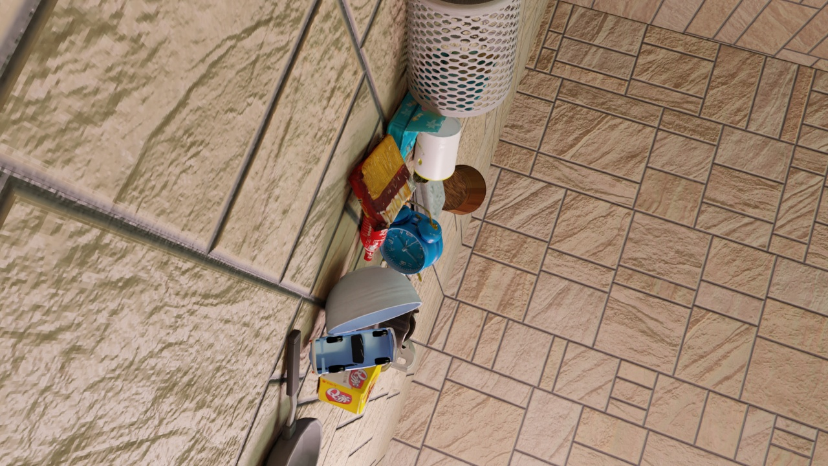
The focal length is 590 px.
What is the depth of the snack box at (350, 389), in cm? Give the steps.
Endpoints: (317, 381), (376, 380)
True span ≈ 10.5 cm
Apparent span = √((376 - 317)² + (381 - 380)²) = 59 px
Distance = focal length × true span / apparent span = 590 × 10.5 / 59 = 105.0 cm
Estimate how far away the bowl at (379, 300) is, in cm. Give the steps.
Endpoints: (325, 327), (419, 296)
True span ≈ 14.8 cm
Apparent span = √((419 - 325)² + (327 - 296)²) = 99 px
Distance = focal length × true span / apparent span = 590 × 14.8 / 99 = 88.2 cm
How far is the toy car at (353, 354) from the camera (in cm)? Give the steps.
Endpoints: (310, 357), (395, 344)
True span ≈ 13.0 cm
Apparent span = √((395 - 310)² + (357 - 344)²) = 86 px
Distance = focal length × true span / apparent span = 590 × 13.0 / 86 = 89.2 cm
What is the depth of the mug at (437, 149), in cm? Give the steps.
Endpoints: (446, 117), (435, 180)
True span ≈ 12.3 cm
Apparent span = √((446 - 435)² + (180 - 117)²) = 64 px
Distance = focal length × true span / apparent span = 590 × 12.3 / 64 = 113.4 cm
